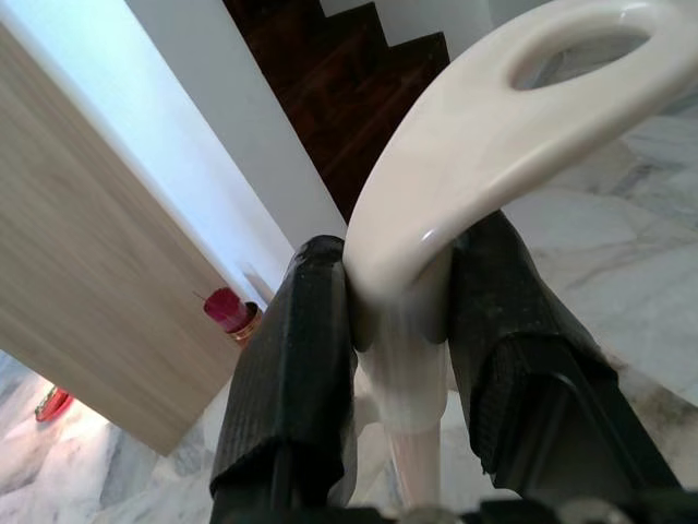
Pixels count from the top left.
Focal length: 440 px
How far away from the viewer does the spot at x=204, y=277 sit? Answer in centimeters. Approx. 117.7 cm
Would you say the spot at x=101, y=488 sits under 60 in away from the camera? Yes
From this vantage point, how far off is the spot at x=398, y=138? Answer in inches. Approx. 2.8 in
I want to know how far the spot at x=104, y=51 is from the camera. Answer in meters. Approx. 0.739 m
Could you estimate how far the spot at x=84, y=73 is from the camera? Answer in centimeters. Approx. 81.6 cm
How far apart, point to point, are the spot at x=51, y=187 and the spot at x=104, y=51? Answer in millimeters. Approx. 333 mm
